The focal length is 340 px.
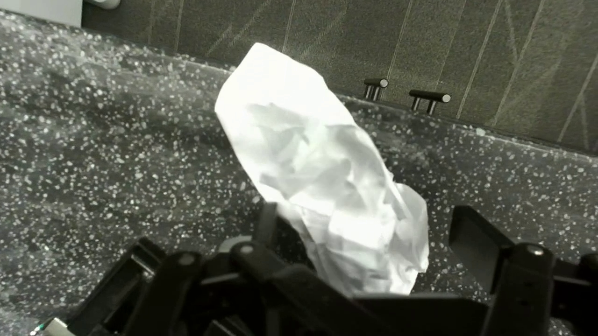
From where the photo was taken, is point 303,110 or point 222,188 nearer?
point 303,110

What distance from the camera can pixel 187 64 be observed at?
167 millimetres

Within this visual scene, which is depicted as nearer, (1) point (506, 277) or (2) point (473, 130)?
(1) point (506, 277)

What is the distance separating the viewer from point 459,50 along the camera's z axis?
0.968 meters

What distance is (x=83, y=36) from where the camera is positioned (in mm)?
167

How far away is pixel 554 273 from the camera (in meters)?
0.105

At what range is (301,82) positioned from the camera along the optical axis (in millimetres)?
153

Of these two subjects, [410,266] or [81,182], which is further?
[81,182]

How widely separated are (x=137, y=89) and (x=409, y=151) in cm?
14.0

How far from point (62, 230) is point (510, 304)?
217 mm

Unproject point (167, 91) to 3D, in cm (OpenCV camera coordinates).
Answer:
(-6.6, -3.9, 17.1)

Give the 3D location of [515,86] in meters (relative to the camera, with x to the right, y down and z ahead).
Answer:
(0.618, -0.240, 0.987)

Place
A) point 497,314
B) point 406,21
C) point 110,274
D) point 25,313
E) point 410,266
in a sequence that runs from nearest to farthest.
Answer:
point 497,314
point 410,266
point 110,274
point 25,313
point 406,21

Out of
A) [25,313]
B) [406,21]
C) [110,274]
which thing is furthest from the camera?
[406,21]

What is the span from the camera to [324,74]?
1004mm

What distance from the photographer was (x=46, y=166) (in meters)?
0.185

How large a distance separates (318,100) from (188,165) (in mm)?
78

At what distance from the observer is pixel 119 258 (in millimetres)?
187

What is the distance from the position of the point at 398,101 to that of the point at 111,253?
3.097 feet

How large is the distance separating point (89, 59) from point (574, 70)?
1.206m

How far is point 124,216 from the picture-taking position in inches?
7.48

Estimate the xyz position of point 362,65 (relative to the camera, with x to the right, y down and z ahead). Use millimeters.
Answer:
(179, -303, 992)

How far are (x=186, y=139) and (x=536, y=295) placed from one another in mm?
156
